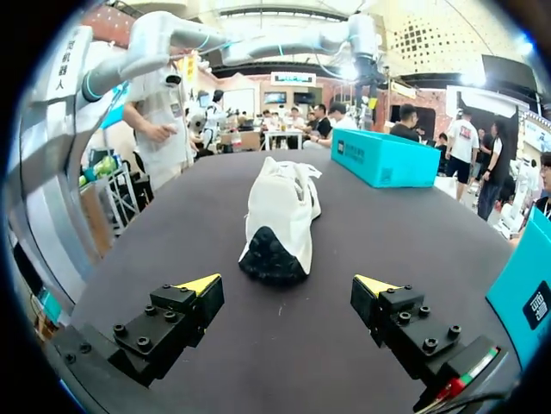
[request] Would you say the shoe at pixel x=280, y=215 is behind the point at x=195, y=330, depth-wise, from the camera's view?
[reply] yes
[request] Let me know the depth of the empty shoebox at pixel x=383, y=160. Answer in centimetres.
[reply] 43.4 cm
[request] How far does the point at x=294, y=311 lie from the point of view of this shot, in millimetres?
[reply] 172 mm
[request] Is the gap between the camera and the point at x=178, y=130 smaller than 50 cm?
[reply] no
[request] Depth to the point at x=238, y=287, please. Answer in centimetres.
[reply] 20.0 cm
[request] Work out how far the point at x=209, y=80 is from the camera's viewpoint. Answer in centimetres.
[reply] 473.8 cm
